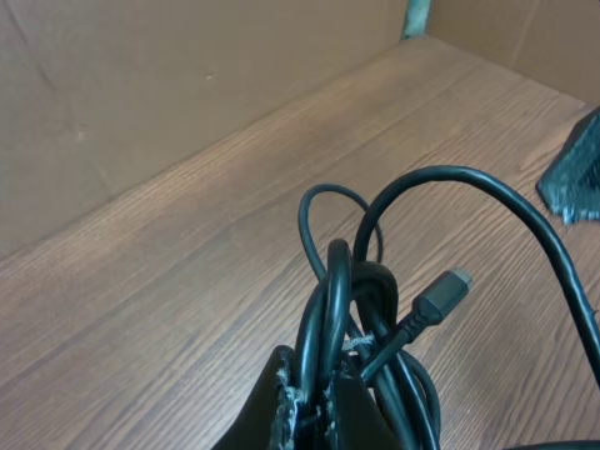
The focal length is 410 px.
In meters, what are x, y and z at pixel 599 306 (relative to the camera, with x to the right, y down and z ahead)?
(0.355, 0.097, 0.460)

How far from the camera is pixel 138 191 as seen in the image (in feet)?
1.969

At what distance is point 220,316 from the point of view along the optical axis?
471 mm

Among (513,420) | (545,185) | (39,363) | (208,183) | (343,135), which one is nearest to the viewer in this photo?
(545,185)

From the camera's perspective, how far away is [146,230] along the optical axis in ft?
1.816

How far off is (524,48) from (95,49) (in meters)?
0.735

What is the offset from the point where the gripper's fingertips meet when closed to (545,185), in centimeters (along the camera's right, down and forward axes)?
(9.7, -5.0, 6.5)

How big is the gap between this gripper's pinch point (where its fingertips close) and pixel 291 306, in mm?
386

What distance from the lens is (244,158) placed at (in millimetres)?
641

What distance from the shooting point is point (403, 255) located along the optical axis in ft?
1.692

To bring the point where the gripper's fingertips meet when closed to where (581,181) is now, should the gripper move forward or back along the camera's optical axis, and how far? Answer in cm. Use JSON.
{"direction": "forward", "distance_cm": 6.9}

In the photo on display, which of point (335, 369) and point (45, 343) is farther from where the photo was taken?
point (45, 343)

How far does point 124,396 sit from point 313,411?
40.8 centimetres

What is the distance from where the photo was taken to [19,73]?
43.2cm

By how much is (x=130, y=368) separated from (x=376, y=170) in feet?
1.371

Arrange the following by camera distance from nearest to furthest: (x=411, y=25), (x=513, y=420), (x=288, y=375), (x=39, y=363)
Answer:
1. (x=288, y=375)
2. (x=513, y=420)
3. (x=39, y=363)
4. (x=411, y=25)

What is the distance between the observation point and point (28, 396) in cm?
42.0

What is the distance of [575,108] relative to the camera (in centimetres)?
71.0

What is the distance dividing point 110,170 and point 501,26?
0.749 m

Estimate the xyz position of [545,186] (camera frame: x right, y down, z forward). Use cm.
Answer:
(10.0, -1.6, 16.0)

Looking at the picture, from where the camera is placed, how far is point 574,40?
0.683 m

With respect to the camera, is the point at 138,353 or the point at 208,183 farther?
the point at 208,183

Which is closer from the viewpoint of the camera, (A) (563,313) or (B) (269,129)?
(A) (563,313)

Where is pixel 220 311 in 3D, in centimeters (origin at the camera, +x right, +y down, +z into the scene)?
(-9.1, 10.0, 47.4)

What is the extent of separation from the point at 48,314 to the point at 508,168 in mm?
656

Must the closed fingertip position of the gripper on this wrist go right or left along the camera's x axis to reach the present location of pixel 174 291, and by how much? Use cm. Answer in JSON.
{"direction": "left", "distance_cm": 15.3}

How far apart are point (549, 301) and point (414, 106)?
0.405 metres
